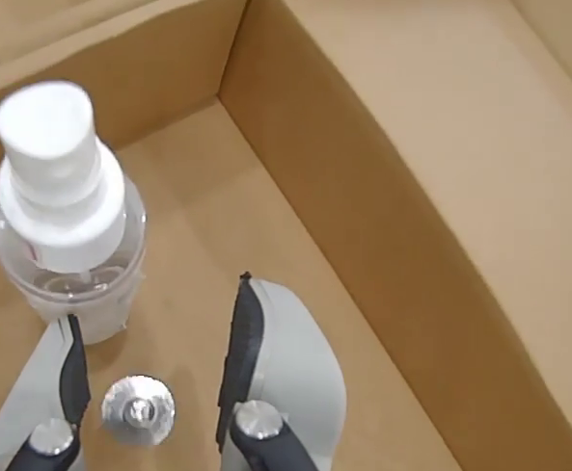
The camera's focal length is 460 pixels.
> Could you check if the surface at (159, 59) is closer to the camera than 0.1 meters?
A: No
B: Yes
A
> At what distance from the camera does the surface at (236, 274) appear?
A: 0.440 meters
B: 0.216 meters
B
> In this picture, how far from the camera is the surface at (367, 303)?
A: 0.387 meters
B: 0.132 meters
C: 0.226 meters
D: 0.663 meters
C
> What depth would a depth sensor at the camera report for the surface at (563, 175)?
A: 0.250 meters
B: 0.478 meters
A
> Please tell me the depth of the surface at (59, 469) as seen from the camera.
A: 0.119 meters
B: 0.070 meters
B
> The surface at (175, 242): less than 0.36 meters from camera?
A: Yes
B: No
A
